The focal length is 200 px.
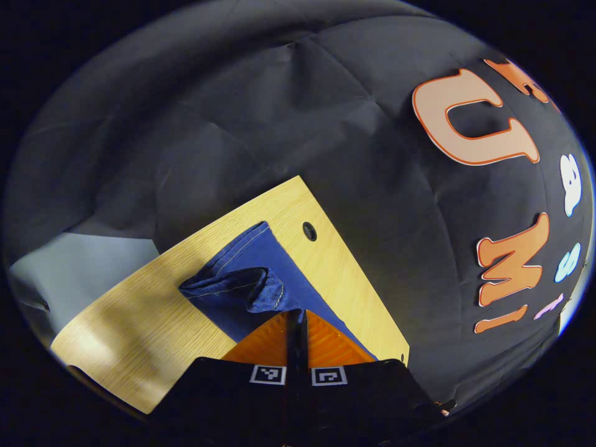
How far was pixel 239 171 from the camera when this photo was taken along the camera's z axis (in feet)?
2.066

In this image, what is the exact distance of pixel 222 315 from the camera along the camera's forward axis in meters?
0.219

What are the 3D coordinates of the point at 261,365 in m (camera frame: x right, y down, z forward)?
(-0.015, 0.067, 0.061)

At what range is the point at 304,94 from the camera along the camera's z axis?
43.8 cm

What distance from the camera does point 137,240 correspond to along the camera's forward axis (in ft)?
2.566

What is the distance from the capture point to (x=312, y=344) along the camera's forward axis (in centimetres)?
8.7

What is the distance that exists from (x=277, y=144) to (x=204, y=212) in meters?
0.414

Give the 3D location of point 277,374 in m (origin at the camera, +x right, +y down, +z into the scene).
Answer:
(-0.008, 0.068, 0.057)

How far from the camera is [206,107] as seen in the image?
0.427 m

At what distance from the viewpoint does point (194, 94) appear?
0.366m

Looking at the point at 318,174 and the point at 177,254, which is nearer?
the point at 177,254

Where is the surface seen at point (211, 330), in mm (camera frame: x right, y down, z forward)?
(-115, 160, 209)

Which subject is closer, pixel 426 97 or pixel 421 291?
pixel 426 97

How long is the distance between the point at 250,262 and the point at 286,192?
0.922 ft

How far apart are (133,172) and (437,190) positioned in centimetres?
96.4

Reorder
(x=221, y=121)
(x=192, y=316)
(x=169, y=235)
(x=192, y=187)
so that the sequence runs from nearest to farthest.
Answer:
(x=192, y=316), (x=221, y=121), (x=192, y=187), (x=169, y=235)

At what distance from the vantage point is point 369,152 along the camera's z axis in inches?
18.89

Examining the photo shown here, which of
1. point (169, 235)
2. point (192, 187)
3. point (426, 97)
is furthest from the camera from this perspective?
point (169, 235)

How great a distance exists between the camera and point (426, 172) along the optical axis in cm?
42.2

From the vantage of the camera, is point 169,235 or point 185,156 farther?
point 169,235

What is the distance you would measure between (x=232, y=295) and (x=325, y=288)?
30.8 cm

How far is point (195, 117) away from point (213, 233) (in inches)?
16.85

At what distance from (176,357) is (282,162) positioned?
2.026 feet
